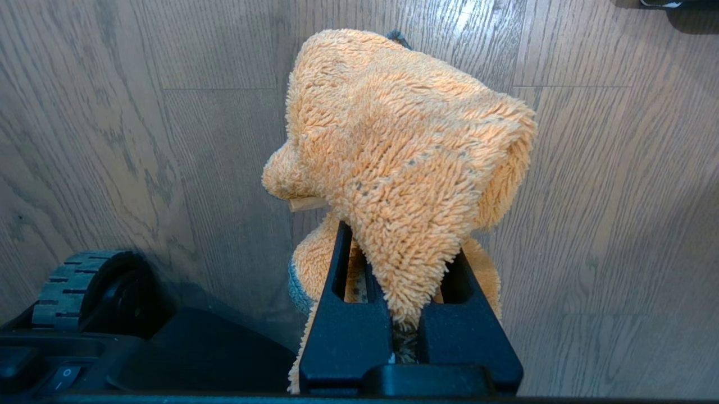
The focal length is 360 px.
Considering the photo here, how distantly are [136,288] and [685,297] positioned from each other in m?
0.719

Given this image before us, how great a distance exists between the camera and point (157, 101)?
1.309 feet

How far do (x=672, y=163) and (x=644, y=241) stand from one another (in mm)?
103

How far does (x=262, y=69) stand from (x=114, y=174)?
0.734ft

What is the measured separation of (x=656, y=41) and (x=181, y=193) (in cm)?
53.9

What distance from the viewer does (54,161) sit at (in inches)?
17.00

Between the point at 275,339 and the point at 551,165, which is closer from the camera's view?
the point at 551,165

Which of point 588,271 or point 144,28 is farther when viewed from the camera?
point 588,271

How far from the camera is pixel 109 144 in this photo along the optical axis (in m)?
0.420

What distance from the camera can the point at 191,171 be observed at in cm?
43.1

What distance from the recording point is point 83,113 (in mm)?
407

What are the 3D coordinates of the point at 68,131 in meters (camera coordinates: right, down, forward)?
(-0.332, -0.083, 0.416)

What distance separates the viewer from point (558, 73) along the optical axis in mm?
372

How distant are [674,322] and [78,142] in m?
0.804

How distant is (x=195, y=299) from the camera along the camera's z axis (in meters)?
0.508

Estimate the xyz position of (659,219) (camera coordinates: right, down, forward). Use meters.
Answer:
(0.365, 0.018, 0.441)

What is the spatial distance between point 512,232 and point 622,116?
0.170 meters

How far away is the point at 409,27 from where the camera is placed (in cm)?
36.0

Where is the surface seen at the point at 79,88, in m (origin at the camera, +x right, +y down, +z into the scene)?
(-0.303, -0.126, 0.396)

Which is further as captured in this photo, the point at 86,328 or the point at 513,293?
the point at 513,293

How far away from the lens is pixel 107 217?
1.510 feet
